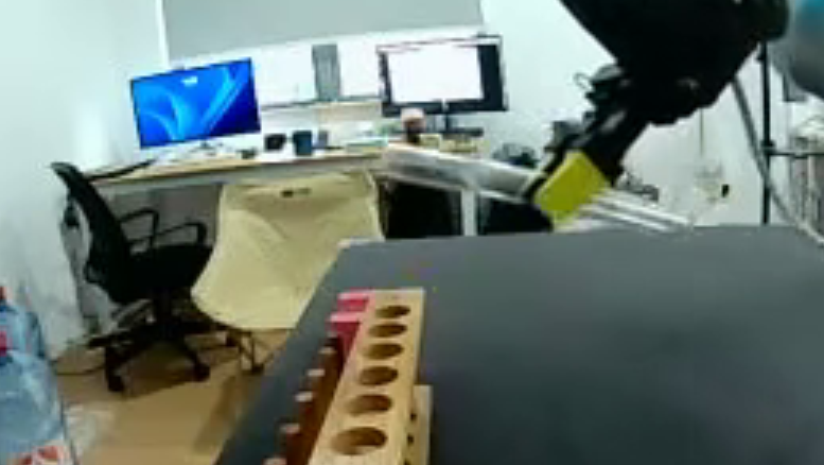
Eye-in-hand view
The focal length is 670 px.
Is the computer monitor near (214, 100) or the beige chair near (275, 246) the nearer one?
beige chair
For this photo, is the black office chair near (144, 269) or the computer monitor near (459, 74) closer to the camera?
black office chair
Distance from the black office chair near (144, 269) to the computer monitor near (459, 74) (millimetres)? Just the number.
1591
